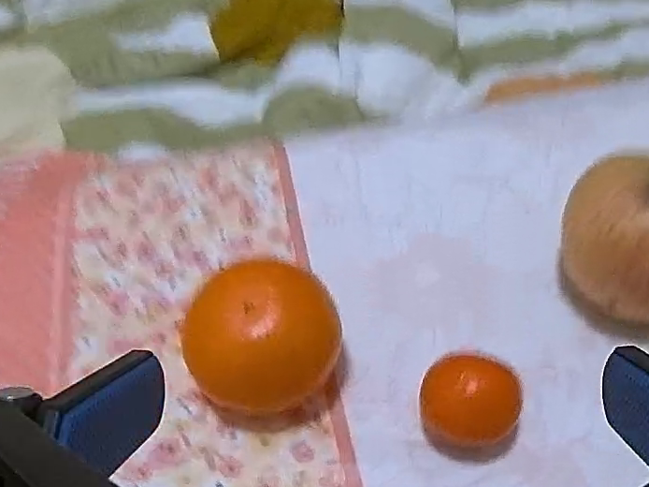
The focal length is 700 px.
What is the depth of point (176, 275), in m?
0.30
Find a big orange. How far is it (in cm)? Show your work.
Location: (261, 332)
Edges: (185, 362), (336, 311)
Size in pixels = sqrt((336 - 185)^2 + (362 - 311)^2) = 159 px
True size ≈ 5.7 cm
Distance = focal length * true size / size in pixels = 700 * 5.7 / 159 = 25.1 cm
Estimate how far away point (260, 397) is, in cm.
23.4
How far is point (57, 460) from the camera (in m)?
0.08
